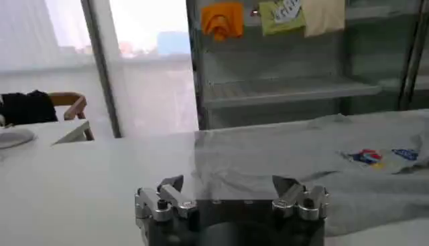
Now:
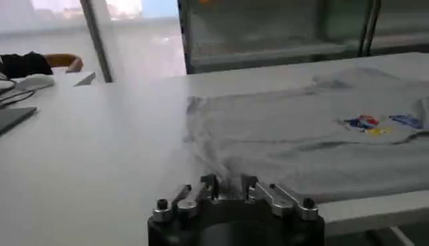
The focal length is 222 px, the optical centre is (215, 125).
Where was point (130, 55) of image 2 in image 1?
[138, 93]
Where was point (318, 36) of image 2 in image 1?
[345, 75]
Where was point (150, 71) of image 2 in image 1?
[158, 110]
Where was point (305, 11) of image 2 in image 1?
[327, 49]
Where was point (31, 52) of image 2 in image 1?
[35, 90]
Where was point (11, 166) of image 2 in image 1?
out of view
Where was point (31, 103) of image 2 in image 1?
out of view
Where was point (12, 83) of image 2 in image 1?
out of view
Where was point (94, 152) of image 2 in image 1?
out of view
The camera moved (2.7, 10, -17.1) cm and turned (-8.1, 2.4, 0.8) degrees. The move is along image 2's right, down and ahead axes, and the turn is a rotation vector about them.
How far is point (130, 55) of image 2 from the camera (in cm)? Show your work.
In image 1: (138, 93)
Lens distortion: small
Without the rotation = (138, 93) rotated by (8.1, -2.4, -0.8) degrees = (124, 60)
Disparity in x = 124 - 130 = -6 px, too small to triangulate
Estimated depth ~ 175.7 cm
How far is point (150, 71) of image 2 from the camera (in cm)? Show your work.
In image 1: (158, 110)
Lens distortion: small
Without the rotation = (158, 110) rotated by (8.1, -2.4, -0.8) degrees = (146, 78)
Disparity in y = 78 - 71 = 7 px, too small to triangulate
Estimated depth ~ 181.8 cm
